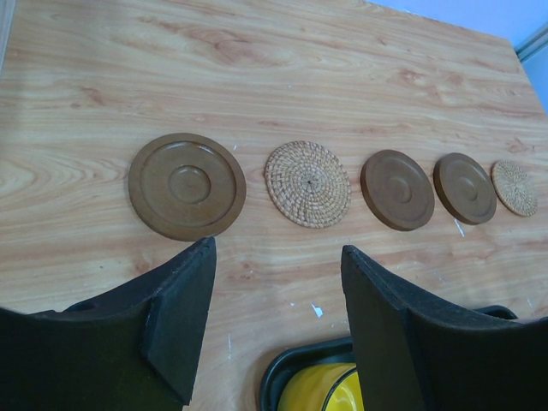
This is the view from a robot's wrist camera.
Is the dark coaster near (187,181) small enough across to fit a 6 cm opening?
no
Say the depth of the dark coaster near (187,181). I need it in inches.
~12.6 in
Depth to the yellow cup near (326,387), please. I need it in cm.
~22.8 cm
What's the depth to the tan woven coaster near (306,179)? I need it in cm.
~37.7 cm
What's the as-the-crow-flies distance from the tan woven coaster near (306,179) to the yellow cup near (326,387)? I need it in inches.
~8.5 in
